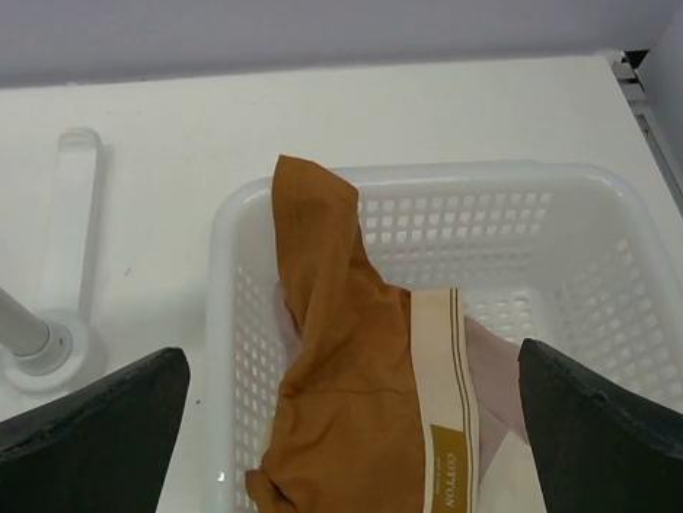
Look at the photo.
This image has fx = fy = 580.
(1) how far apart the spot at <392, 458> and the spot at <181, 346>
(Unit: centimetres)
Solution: Approximately 18.5 centimetres.
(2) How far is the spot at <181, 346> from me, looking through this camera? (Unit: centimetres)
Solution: About 40.3 centimetres from the camera.
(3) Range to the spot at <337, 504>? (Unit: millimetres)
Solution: It's 270 millimetres away.
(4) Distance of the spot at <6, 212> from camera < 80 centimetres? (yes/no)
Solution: yes
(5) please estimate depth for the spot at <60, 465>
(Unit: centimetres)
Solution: Around 9.0 centimetres.
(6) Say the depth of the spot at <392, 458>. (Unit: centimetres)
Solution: Around 28.5 centimetres.
